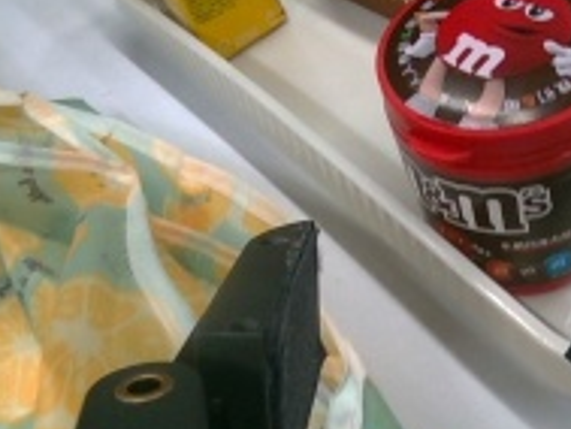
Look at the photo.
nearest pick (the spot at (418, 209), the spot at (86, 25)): the spot at (418, 209)
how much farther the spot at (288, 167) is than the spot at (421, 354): 6.5 cm
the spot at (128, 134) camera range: 25.2 cm
